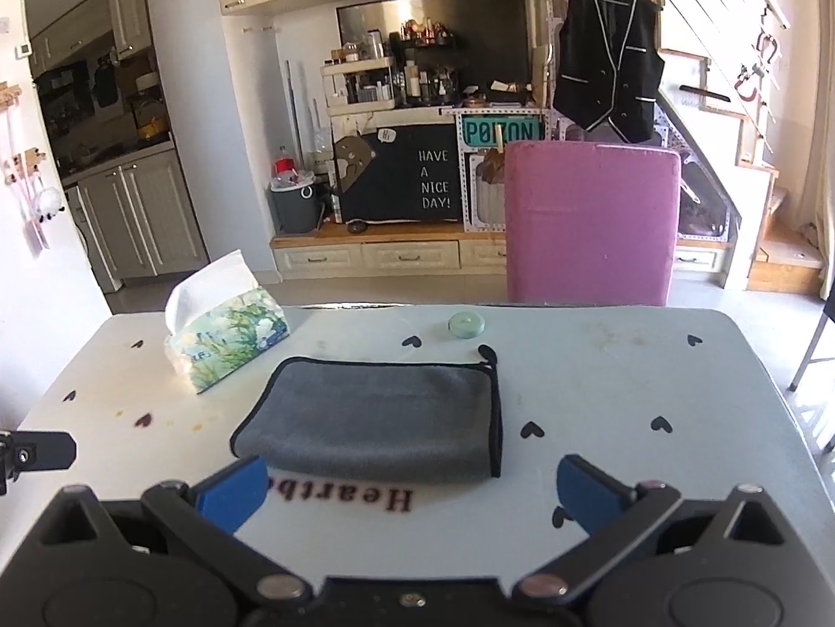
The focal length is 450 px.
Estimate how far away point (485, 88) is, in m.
1.970
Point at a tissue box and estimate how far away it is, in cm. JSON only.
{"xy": [244, 325], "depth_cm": 61.1}
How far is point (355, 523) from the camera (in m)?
0.416
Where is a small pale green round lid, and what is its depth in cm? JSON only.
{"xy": [467, 323], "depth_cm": 65.0}
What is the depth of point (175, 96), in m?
1.753
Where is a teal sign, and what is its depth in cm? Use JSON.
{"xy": [477, 127], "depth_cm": 176.5}
